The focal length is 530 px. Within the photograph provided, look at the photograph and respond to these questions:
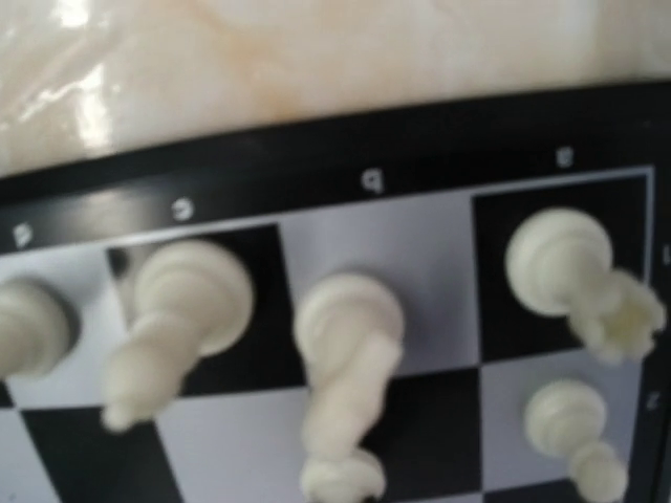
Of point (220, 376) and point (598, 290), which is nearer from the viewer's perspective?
point (598, 290)

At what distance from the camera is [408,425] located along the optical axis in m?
0.099

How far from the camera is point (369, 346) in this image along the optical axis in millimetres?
68

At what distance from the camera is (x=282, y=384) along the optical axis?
9.6 centimetres

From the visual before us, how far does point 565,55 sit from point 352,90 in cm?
4.1

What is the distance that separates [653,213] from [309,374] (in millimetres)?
67

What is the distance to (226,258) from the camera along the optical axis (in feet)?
0.280

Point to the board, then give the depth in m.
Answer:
[419, 157], 0.083 m

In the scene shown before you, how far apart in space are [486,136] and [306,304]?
4.0 centimetres

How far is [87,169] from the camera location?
0.087m

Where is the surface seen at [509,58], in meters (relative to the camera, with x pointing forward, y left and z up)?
(0.093, -0.033, 0.036)

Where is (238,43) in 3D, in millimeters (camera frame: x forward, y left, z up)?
(94, 17, 38)

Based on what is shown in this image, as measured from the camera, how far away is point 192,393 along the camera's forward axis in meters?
0.098

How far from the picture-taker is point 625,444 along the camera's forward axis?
100 mm

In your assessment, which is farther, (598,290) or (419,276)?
(419,276)

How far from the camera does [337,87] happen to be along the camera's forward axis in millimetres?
96

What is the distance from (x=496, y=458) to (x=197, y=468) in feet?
0.200

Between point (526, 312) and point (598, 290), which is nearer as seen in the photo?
point (598, 290)
